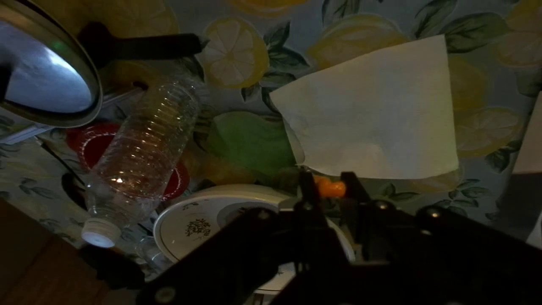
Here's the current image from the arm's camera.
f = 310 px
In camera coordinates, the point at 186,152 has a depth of 17.5 in.
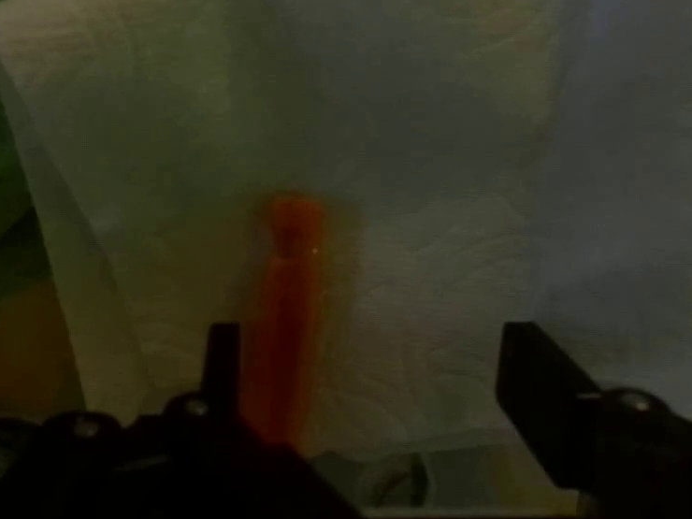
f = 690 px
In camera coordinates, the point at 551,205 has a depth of 6.3 in.
